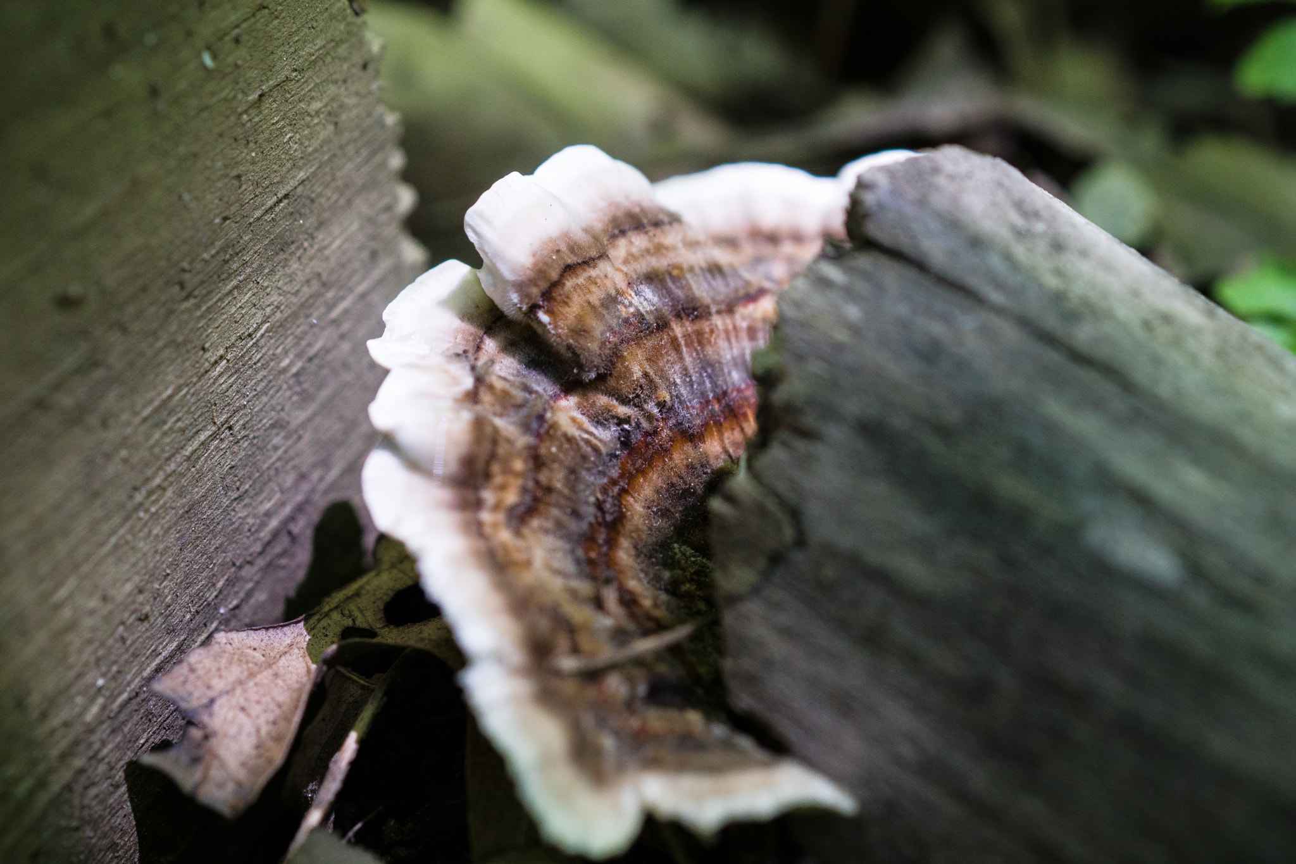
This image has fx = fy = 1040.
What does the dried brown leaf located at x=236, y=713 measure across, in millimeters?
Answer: Somewhere near 16 millimeters.
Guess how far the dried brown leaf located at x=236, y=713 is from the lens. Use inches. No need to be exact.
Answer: Roughly 3 inches.
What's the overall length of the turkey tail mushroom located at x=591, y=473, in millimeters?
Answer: Roughly 58 millimeters at its longest.
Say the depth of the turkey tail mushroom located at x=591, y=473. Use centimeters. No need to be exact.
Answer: 9 centimeters, roughly.
